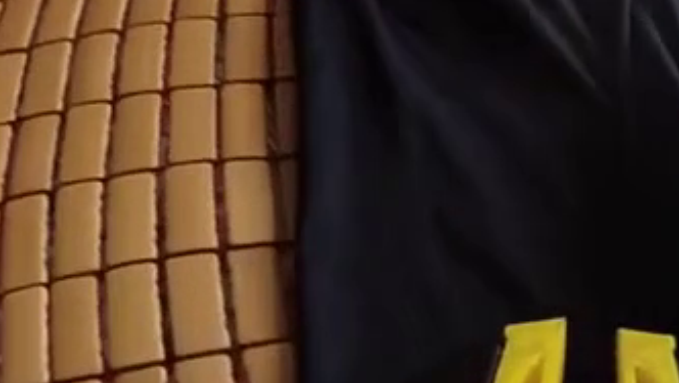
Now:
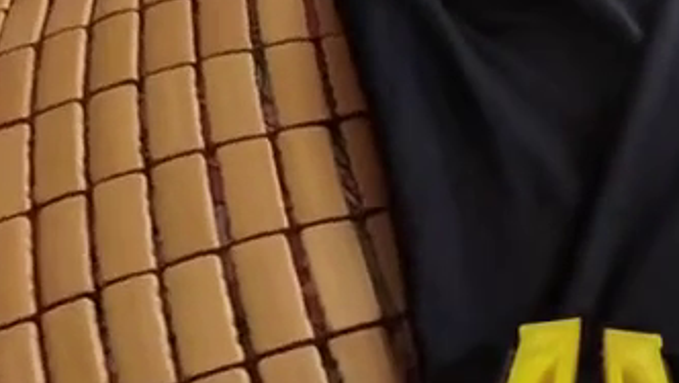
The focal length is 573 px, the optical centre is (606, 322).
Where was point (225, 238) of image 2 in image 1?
[163, 161]
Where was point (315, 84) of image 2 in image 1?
[261, 51]
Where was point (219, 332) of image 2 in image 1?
[142, 234]
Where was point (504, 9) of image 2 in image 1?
[430, 6]
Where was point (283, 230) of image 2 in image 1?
[210, 160]
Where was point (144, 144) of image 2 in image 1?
[115, 80]
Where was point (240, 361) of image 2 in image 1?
[154, 260]
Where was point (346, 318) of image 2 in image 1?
[246, 236]
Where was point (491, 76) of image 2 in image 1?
[408, 60]
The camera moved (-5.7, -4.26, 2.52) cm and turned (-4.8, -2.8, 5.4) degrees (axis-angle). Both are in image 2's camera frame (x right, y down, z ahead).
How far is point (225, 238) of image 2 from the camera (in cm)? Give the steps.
Match in image 1: (163, 161)
Lens distortion: too large to triangulate
Depth ≈ 20.2 cm
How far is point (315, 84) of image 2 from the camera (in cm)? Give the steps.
Match in image 1: (261, 51)
Lens distortion: too large to triangulate
Depth ≈ 23.4 cm
